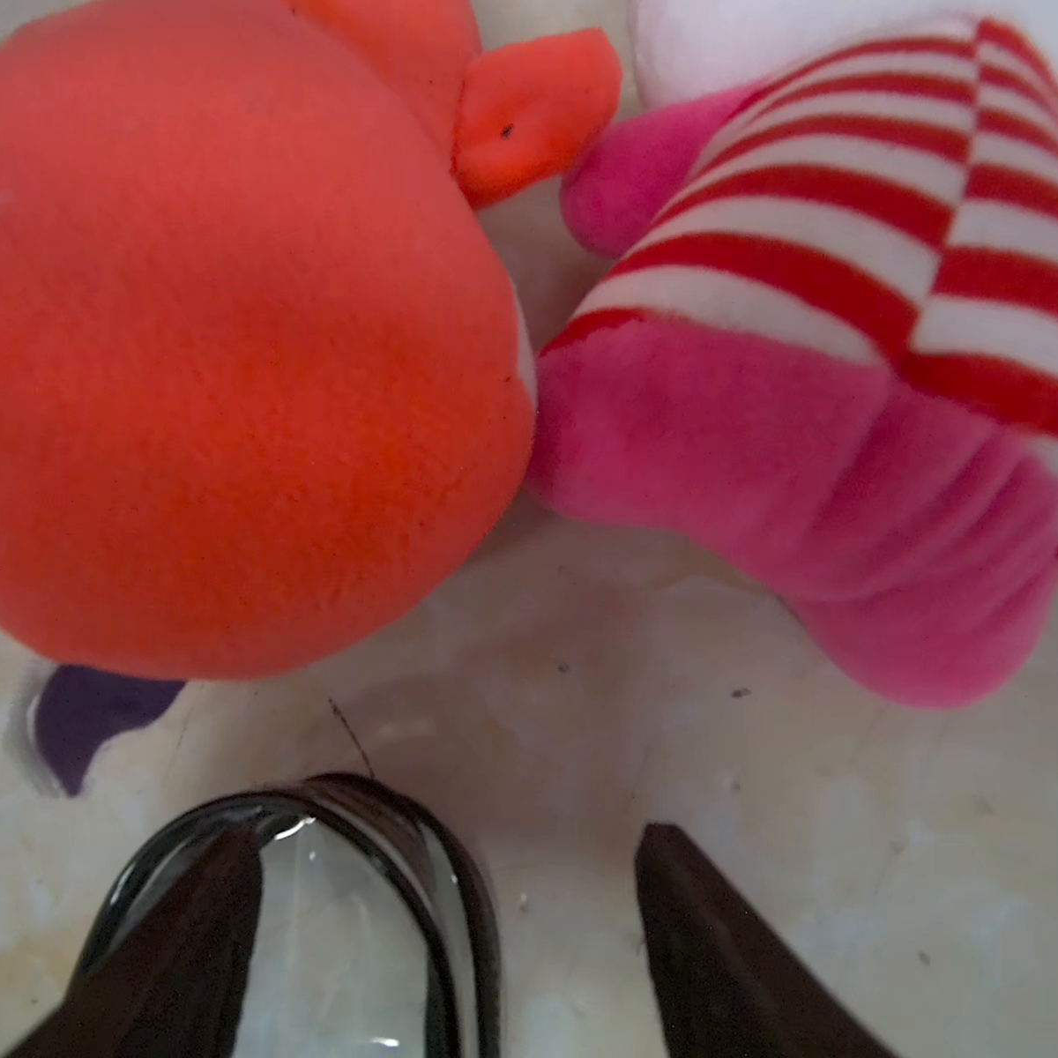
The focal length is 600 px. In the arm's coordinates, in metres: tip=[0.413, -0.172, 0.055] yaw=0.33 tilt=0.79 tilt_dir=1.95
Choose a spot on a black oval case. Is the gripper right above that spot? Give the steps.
Black oval case: at (369, 916)
Where the gripper would land: (455, 821)
Offset right in the picture: about -0.020 m
Offset up in the picture: about -0.018 m
Picture right, in the arm's axes = (cos(yaw), sin(yaw)) = (cos(0.33), sin(0.33)) = (0.946, 0.324)
Picture up, in the arm's axes = (-sin(yaw), cos(yaw)) = (-0.324, 0.946)
Move = offset right * picture right + offset up * picture up = -0.020 * (0.946, 0.324) + (-0.018) * (-0.324, 0.946) = (-0.013, -0.024) m
New position = tip + move = (0.413, -0.172) + (-0.013, -0.024) = (0.400, -0.196) m
Length of the move = sqrt((-0.013)^2 + (-0.024)^2) = 0.027 m
Lined up (within 0.02 m)? 0.027 >= 0.02, so no
